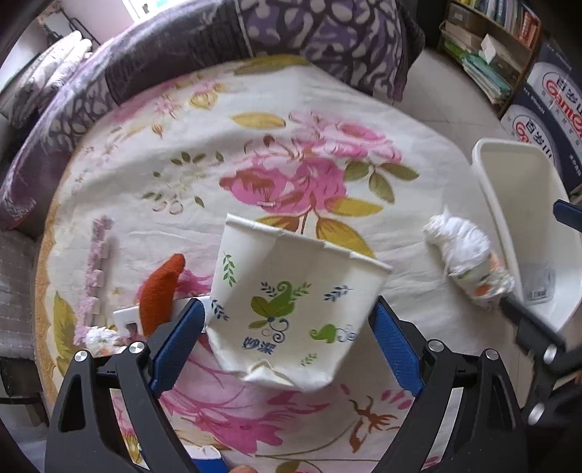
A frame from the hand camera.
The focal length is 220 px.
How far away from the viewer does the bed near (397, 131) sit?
17.6 centimetres from the camera.

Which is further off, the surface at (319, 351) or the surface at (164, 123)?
The surface at (164, 123) is the more distant one.

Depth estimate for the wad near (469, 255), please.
I'd estimate 10.2 centimetres.

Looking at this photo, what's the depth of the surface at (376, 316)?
I'd say 10.2 centimetres.

